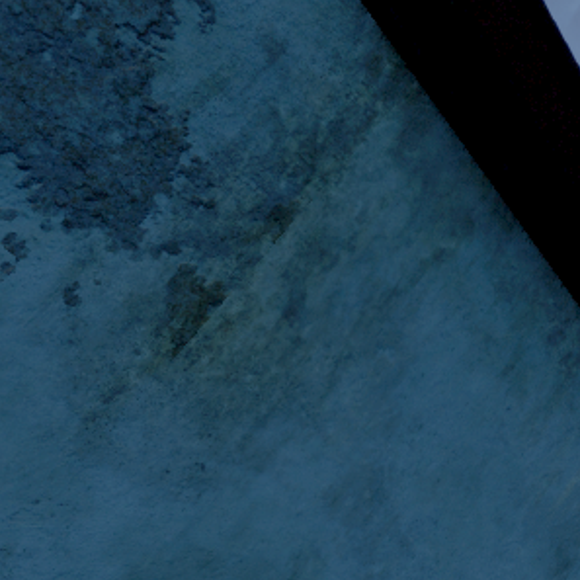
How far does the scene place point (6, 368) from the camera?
1030 millimetres

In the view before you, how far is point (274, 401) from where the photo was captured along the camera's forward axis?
1.18 metres

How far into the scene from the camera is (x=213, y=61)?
1.09m

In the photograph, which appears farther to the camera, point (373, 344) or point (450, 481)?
point (450, 481)

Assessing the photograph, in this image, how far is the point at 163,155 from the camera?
108 cm

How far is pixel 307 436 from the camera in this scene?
121 cm

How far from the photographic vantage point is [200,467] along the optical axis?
1145 millimetres

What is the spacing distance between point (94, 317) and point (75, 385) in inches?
4.5

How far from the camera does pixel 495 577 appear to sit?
1429 mm

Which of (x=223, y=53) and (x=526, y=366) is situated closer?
(x=223, y=53)

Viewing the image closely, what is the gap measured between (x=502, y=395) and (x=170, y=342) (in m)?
0.75

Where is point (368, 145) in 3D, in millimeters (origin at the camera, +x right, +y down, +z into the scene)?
(152, -262, 1195)

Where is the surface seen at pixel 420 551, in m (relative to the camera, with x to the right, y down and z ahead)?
(0.30, 0.60, 1.34)

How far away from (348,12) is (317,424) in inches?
29.4

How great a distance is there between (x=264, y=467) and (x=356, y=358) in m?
0.28

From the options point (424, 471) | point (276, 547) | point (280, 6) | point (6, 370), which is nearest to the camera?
point (6, 370)

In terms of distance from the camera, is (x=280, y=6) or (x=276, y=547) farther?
(x=276, y=547)

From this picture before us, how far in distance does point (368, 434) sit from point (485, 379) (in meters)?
0.31

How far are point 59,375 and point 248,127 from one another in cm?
51

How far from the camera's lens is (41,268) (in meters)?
1.03

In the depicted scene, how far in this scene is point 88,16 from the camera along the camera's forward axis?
1.03m

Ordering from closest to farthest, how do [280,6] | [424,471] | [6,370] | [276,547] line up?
[6,370], [280,6], [276,547], [424,471]

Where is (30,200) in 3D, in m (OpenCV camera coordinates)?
(-0.37, -0.12, 1.02)
